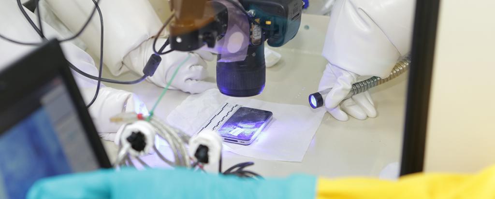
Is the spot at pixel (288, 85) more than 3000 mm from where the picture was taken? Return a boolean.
False
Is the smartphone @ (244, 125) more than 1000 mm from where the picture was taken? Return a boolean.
True
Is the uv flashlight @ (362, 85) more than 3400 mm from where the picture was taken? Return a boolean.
False
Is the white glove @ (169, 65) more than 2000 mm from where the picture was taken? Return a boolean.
False
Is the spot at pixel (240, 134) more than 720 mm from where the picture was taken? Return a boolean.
True
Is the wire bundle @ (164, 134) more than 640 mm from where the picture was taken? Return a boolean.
True
